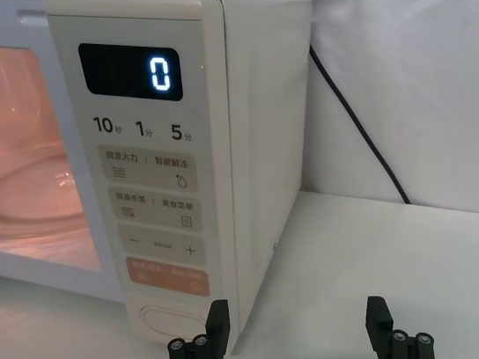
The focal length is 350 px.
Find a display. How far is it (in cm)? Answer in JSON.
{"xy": [118, 70], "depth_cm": 16.6}
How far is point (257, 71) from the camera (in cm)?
22.2
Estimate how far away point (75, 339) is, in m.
0.290
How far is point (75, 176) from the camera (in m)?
0.207
